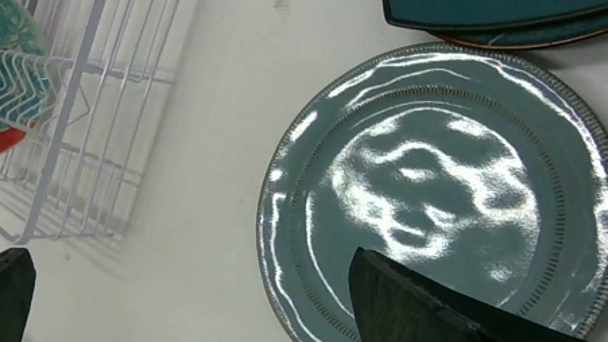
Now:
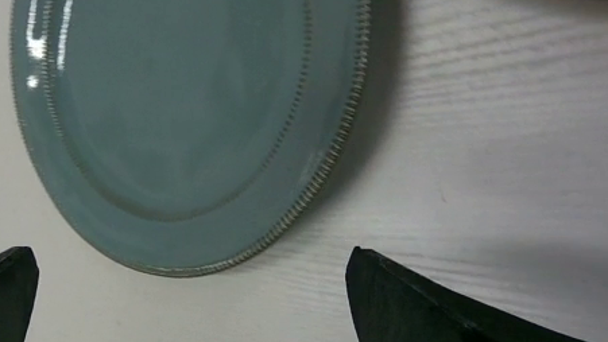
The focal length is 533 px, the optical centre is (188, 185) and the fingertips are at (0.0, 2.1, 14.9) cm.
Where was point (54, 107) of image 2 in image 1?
[292, 213]
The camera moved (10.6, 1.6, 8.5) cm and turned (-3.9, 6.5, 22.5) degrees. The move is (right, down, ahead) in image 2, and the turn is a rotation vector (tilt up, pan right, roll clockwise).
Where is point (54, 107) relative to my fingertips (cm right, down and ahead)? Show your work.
Same point in image 1: (292, 213)
Lens distortion: small
Corrected for the turn = (292, 213) rotated by (3.9, -6.5, -22.5) degrees = (228, 148)
Shift in x = 228 - 54 = 174 px
Pixels from centre = 228 - 188 = 40 px
Depth = (focal length * move right - pixels from centre * move ahead) / shift = (533 * 10.6 - 40 * 8.5) / 174 = (5649.8 - 340) / 174 = 5309.8 / 174 = 30.5 cm
Right of the camera = (x - centre x) * depth / focal length = (54 - 188) * 30.5 / 533 = -7.7 cm
Down from the camera = (y - centre y) * depth / focal length = (107 - 185) * 30.5 / 533 = -4.5 cm
From the fingertips = (right, down, depth) - fingertips = (-7.7, -4.5, 30.5) - (0.0, 2.1, 14.9) = (-7.7, -6.6, 15.6) cm
Between the fingers? no
